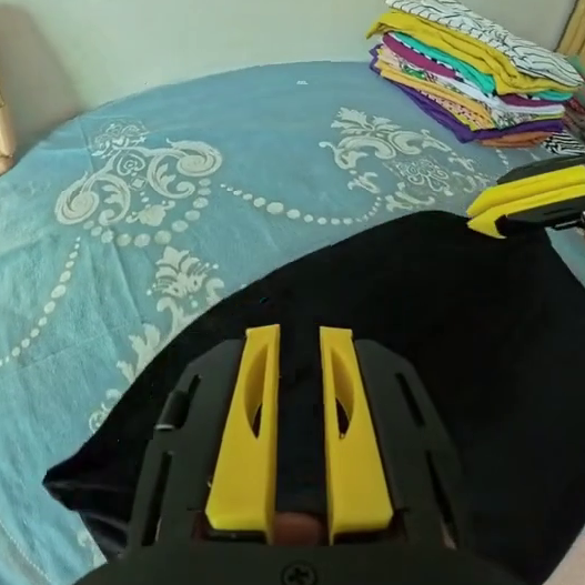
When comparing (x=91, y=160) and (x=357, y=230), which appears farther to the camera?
(x=91, y=160)

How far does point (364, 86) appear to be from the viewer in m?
0.740

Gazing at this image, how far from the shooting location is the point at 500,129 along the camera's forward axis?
0.583 metres

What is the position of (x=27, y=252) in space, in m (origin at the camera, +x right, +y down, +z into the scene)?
(-0.410, -0.079, 0.383)

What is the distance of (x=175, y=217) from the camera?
42.7 cm

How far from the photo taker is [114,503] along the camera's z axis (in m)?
0.196

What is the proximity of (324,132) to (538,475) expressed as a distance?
25.35 inches

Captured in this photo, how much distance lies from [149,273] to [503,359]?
1.467 ft

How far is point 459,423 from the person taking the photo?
0.895 ft

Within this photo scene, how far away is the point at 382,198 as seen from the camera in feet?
1.561

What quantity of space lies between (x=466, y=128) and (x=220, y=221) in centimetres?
61.6

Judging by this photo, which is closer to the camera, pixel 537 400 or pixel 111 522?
pixel 111 522

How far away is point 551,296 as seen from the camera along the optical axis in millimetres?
375

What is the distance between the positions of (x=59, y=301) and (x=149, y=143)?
1.146ft

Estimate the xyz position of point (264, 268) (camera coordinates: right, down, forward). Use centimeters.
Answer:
(-3.4, -3.0, 38.2)

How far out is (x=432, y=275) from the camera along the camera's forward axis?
0.362 meters

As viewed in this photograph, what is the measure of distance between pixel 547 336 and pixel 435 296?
18.6cm

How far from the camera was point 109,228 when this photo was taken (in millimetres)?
412

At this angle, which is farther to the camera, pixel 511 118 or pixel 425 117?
pixel 425 117

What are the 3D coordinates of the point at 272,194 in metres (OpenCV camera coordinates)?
(-0.030, -0.147, 0.459)

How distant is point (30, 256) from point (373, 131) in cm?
65.7

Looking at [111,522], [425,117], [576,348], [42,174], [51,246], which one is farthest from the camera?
[425,117]

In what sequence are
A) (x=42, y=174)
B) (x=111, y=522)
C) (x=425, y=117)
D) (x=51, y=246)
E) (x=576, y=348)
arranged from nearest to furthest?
(x=111, y=522), (x=576, y=348), (x=51, y=246), (x=42, y=174), (x=425, y=117)
